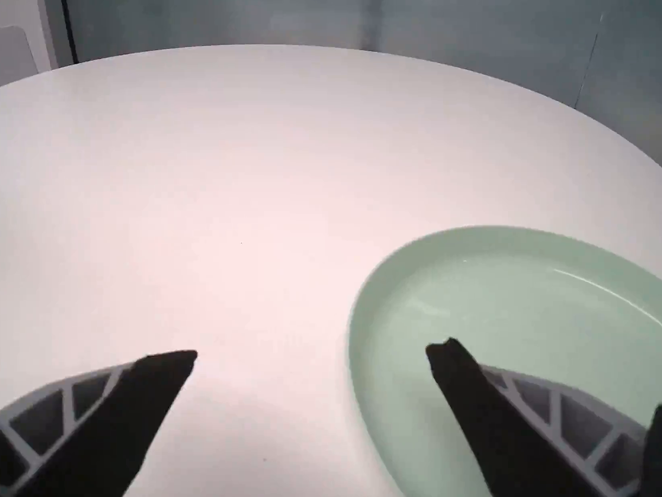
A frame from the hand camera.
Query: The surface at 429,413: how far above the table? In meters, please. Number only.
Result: 0.000
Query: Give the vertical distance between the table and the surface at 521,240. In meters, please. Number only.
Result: 0.018
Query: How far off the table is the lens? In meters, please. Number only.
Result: 0.139
